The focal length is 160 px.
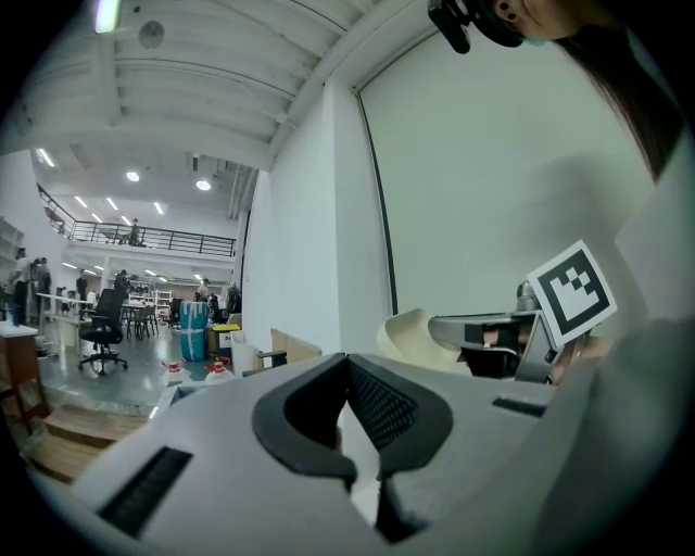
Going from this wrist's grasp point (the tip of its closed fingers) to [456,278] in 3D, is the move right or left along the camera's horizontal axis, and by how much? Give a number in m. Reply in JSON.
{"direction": "right", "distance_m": 0.297}

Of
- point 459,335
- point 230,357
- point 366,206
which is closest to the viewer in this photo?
point 459,335

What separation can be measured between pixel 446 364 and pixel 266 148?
231.2cm

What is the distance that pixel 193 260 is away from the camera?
4.788 metres

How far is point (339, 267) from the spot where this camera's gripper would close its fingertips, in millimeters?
359

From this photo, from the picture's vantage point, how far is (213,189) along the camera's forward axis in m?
4.733

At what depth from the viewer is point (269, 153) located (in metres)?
1.516

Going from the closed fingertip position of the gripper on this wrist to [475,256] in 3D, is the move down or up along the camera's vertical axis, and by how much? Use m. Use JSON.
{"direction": "up", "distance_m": 0.102}

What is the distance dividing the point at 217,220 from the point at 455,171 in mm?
7770

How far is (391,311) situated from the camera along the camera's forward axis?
0.557 meters

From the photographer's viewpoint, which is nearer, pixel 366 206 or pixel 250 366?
pixel 366 206

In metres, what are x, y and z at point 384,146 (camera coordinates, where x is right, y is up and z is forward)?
(0.182, 0.604, 0.638)

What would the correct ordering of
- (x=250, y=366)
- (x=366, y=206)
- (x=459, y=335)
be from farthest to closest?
(x=250, y=366) → (x=366, y=206) → (x=459, y=335)

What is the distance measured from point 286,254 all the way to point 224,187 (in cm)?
663.4

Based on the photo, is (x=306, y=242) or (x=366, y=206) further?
(x=306, y=242)

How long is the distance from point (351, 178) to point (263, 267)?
1079mm

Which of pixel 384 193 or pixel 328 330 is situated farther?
pixel 384 193

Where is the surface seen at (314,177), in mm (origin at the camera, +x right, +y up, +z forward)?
(-157, 485, 735)

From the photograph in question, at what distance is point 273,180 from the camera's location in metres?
1.507

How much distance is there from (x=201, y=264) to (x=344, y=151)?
7034 mm

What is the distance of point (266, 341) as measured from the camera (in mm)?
1092

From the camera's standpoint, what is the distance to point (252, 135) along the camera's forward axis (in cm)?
135.2

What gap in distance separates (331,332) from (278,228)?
0.897 metres

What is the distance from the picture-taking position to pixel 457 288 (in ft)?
1.306

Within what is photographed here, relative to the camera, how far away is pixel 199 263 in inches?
194.43

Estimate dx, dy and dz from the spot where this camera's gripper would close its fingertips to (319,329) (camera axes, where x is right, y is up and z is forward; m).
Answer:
(-0.092, -0.121, 0.395)

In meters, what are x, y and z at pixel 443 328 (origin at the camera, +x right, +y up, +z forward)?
(0.116, -0.064, 0.173)
